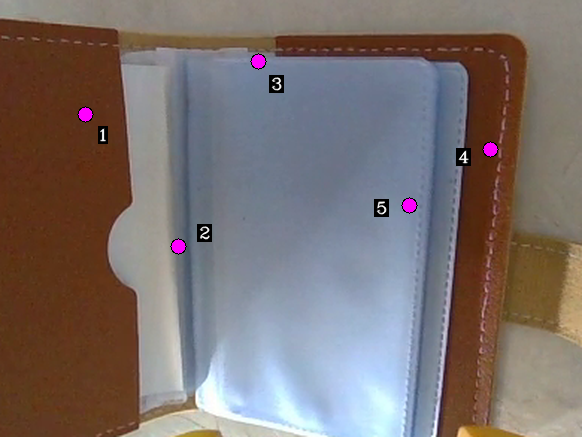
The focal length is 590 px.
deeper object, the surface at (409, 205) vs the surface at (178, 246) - The surface at (178, 246)
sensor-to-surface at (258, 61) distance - 14.2 cm
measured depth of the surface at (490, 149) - 12.5 cm
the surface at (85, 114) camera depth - 14.1 cm
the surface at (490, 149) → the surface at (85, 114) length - 9.3 cm
